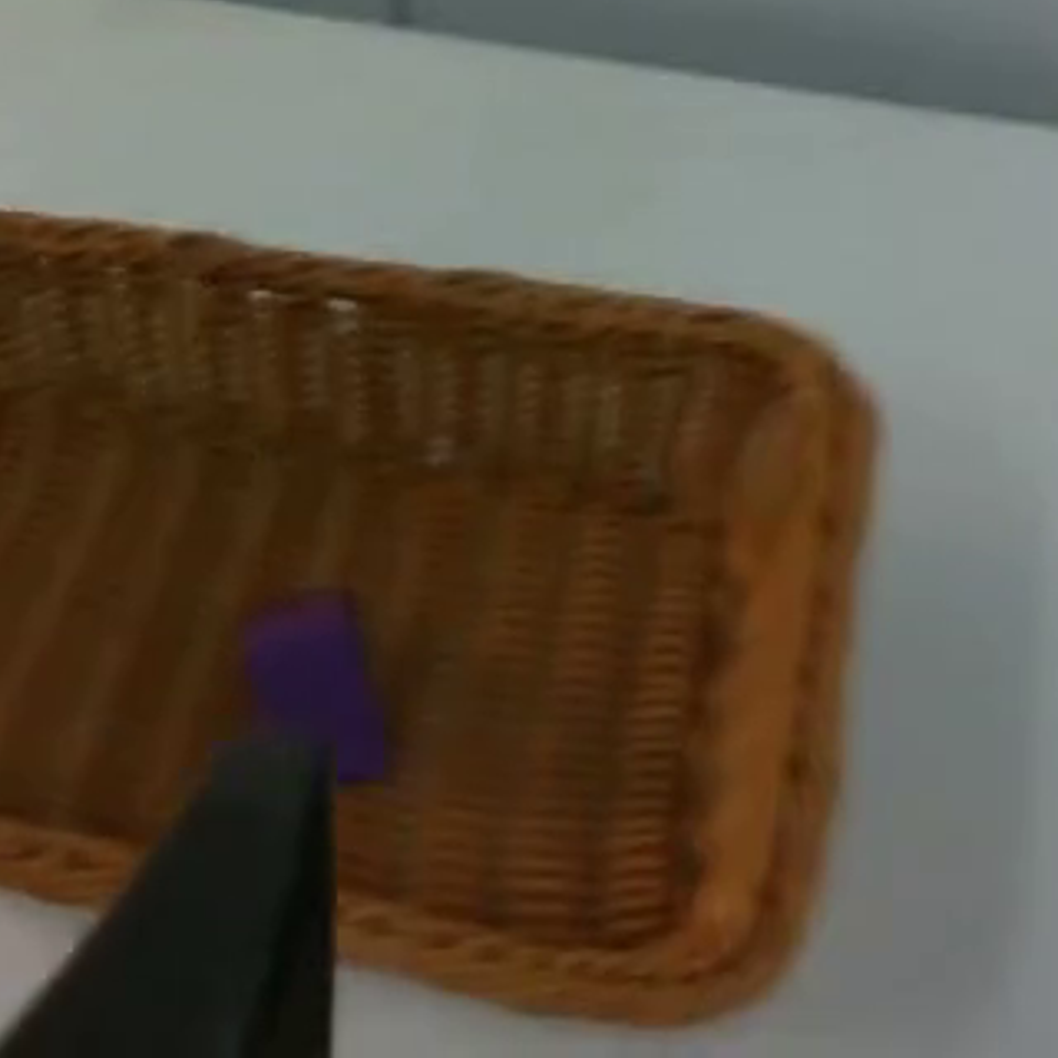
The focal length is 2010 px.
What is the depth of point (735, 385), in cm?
54.6
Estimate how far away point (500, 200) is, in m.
0.677
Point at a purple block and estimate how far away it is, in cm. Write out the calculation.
Position in the image: (315, 676)
Endpoints: (257, 711), (372, 680)
Size in pixels = sqrt((372 - 257)**2 + (711 - 680)**2) = 119 px
Actual size ~ 3.1 cm
Depth = focal length * actual size / size in pixels = 2010 * 3.1 / 119 = 52.4 cm
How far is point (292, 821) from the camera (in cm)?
10.0
